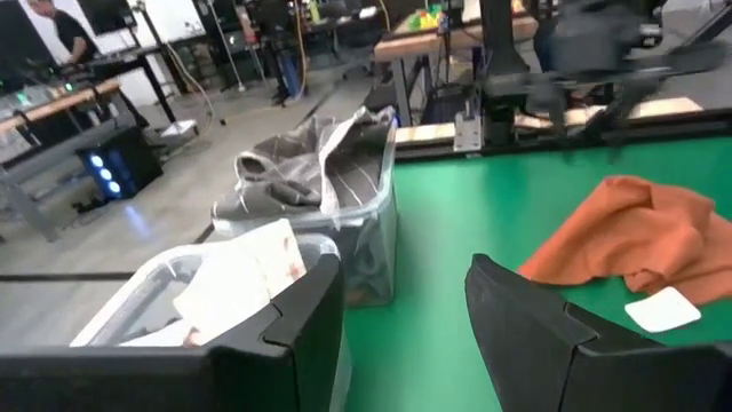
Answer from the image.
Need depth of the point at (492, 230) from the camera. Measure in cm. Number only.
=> 51.6
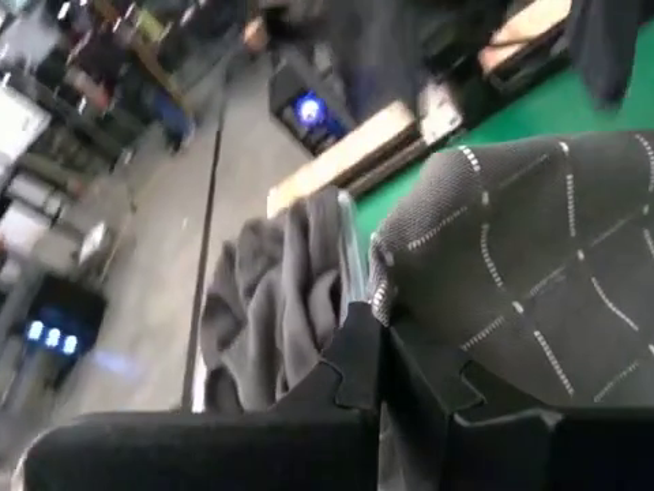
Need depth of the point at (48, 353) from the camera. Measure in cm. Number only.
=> 330.4
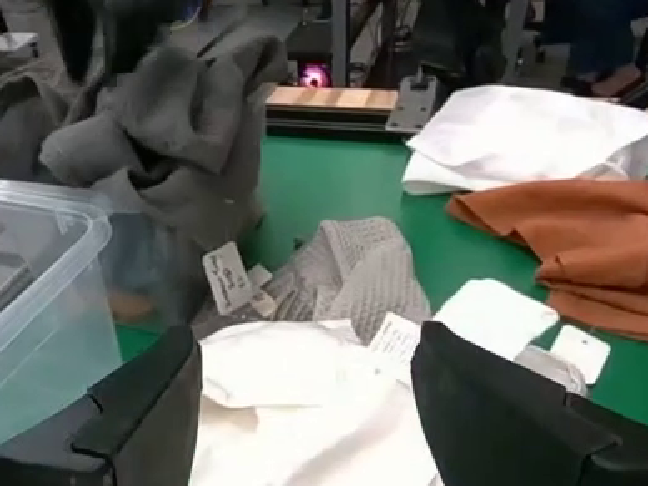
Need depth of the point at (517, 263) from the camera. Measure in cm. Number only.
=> 52.0
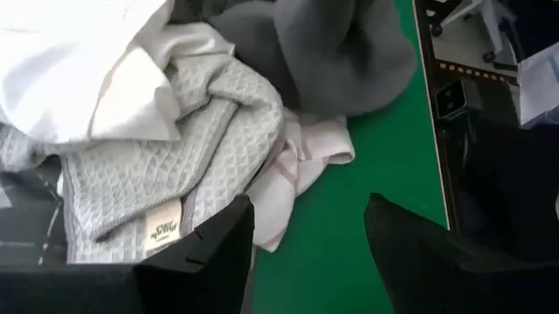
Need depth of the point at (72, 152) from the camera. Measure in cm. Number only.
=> 20.1
